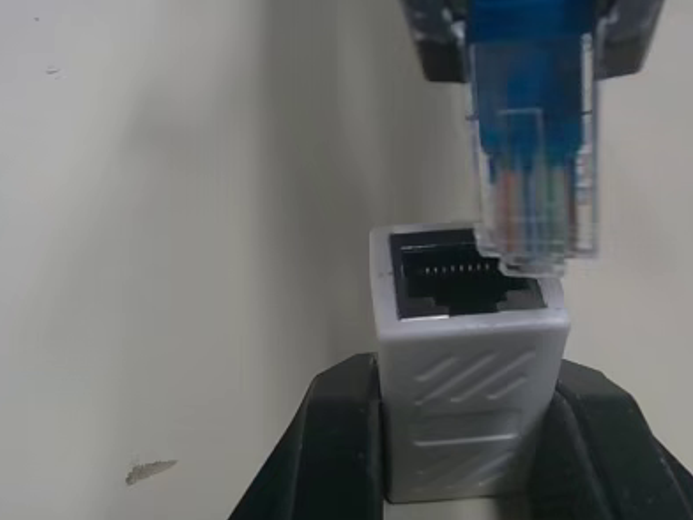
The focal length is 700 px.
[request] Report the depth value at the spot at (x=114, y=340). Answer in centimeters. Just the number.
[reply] 11.1
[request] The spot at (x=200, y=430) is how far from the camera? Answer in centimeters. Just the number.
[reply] 9.9
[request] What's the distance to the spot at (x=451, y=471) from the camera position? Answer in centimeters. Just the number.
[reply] 8.6
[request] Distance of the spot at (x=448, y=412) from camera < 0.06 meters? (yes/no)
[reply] no
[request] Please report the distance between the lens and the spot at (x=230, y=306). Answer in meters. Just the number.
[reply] 0.114
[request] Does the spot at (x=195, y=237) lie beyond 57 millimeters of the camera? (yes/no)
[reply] yes
